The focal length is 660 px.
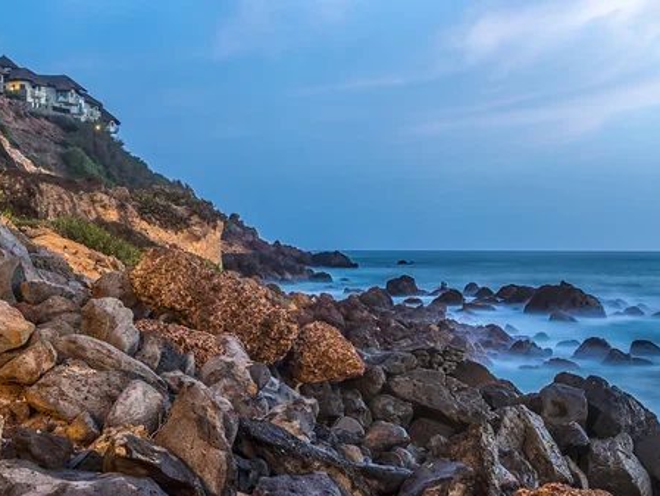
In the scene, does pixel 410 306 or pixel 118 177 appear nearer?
pixel 410 306

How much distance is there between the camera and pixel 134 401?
14.4 feet

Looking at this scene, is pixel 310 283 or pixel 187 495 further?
pixel 310 283

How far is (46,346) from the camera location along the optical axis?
4.83m

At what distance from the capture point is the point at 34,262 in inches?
323

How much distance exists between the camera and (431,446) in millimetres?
7024

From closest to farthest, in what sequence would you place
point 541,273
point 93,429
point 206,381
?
point 93,429 → point 206,381 → point 541,273

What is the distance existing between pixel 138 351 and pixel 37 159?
40.6 metres

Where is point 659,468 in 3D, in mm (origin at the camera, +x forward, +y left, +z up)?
(7604, -3872, -2595)

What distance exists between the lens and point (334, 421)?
23.7 ft

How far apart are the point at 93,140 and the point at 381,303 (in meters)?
34.6

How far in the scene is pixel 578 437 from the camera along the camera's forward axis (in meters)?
7.55

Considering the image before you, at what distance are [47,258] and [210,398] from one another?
507 centimetres

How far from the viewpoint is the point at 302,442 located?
15.4 feet

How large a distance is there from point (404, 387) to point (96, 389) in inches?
184

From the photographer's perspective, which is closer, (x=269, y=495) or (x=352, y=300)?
(x=269, y=495)

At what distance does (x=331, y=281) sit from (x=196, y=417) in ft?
152

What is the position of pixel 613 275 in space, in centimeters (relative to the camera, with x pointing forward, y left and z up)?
(6674, -2918, -288)

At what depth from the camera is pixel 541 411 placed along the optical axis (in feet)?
28.8

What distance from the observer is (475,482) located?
507 centimetres

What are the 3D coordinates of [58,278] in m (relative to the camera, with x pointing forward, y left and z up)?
(7.79, 3.12, -0.36)

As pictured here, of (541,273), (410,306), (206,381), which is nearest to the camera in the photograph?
(206,381)

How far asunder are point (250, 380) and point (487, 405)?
369cm
